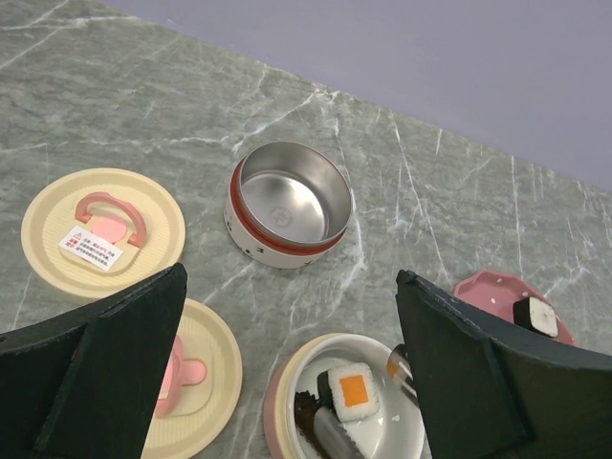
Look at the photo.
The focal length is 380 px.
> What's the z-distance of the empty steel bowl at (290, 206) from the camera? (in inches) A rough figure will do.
Roughly 15 in from the viewpoint.
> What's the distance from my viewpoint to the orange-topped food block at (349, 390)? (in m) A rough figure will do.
About 0.29 m.
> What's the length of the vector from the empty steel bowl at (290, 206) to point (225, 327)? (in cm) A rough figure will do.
They're about 15 cm apart.
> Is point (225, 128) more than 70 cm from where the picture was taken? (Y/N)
N
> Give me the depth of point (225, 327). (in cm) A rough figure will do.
Around 29 cm.
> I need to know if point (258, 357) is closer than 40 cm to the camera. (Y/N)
Y
